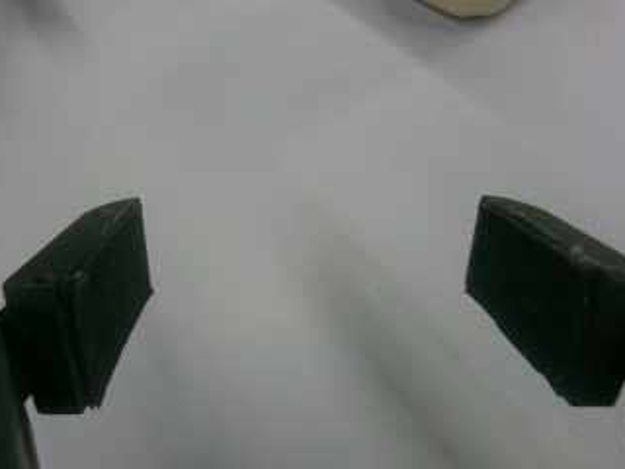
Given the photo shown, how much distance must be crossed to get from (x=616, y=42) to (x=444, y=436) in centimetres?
19.3

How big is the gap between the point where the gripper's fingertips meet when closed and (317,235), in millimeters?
64

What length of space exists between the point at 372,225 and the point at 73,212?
0.141 m

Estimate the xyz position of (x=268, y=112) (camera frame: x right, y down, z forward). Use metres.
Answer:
(-0.022, -0.061, 0.210)

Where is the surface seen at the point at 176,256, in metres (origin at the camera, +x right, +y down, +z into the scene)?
(-0.059, 0.010, 0.179)

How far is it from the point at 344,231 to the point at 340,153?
0.040m

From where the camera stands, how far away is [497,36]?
8.50 inches

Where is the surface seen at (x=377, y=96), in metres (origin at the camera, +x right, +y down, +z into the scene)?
(0.031, -0.066, 0.207)

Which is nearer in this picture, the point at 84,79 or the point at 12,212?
the point at 12,212

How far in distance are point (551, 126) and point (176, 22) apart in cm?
21.3

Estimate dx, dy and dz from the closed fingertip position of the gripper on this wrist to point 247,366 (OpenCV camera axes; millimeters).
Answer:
(-24, 42, 42)

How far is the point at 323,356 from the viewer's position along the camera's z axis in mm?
153

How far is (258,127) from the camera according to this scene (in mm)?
207

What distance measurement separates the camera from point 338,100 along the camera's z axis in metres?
0.209

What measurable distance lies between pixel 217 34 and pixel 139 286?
0.652 ft

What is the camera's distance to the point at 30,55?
25.8cm

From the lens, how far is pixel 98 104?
0.229 m

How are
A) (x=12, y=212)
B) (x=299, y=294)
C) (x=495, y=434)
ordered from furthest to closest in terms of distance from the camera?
(x=12, y=212)
(x=299, y=294)
(x=495, y=434)

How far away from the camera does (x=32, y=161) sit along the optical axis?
216 millimetres

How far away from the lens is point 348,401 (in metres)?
0.146

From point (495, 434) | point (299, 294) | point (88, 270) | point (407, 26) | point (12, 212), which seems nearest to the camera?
point (88, 270)

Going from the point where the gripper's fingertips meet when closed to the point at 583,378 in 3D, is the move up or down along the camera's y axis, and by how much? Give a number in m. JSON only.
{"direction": "down", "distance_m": 0.018}

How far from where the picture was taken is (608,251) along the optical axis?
0.077m

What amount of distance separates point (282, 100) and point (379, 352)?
13.1cm

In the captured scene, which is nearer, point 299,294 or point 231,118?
point 299,294

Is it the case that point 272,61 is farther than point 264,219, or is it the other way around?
point 272,61

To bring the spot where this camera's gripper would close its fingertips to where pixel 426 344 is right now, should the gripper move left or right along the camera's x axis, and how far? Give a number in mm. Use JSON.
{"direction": "right", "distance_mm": 40}
